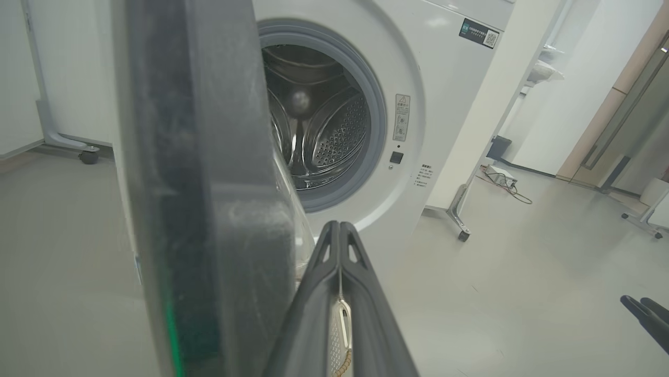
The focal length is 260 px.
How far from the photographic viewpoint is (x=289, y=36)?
1.089 ft

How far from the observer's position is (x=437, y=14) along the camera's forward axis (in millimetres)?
336

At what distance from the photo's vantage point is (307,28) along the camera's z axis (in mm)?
325

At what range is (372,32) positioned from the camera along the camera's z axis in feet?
1.10

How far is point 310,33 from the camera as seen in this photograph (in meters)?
0.33
